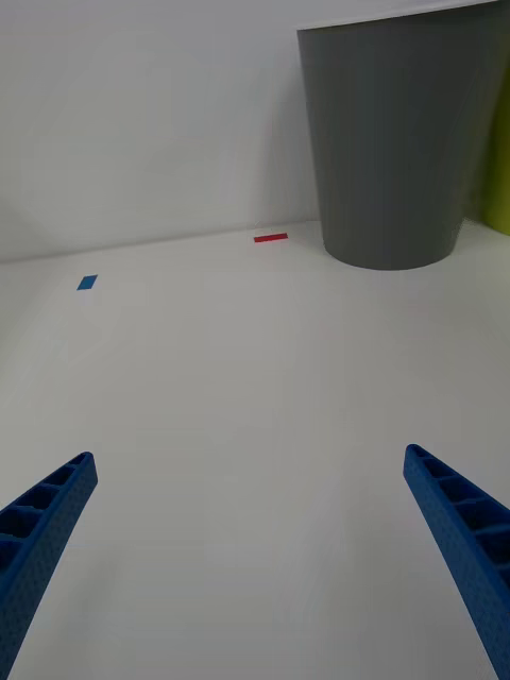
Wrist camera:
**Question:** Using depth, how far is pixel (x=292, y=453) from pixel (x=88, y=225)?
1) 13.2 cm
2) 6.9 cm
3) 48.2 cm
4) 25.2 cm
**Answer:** 3)

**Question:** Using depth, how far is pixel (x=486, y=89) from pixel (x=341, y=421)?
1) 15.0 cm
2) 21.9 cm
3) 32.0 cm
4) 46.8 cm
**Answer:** 3)

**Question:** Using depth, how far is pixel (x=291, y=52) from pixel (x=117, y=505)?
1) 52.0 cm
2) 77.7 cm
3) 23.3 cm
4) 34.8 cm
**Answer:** 1)

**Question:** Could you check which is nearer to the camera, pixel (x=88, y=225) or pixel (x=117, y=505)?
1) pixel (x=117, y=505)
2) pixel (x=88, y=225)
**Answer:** 1)

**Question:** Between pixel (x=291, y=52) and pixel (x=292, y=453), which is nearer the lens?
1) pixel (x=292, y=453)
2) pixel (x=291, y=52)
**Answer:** 1)

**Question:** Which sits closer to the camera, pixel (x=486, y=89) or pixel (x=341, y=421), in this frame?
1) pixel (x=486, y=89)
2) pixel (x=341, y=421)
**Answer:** 2)

